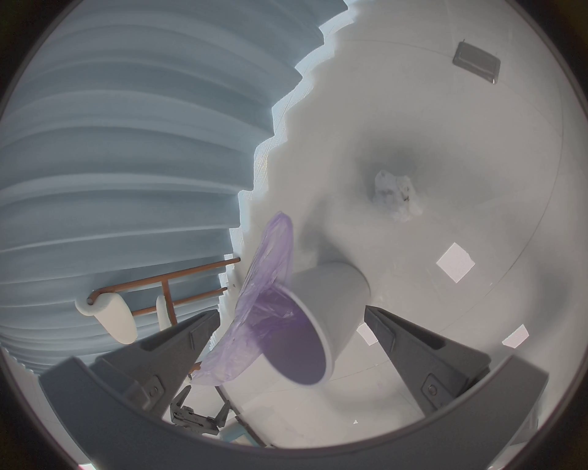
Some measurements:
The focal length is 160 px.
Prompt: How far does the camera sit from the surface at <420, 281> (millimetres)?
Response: 270

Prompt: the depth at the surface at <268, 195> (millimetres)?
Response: 572

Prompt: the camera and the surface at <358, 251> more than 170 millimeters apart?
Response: yes

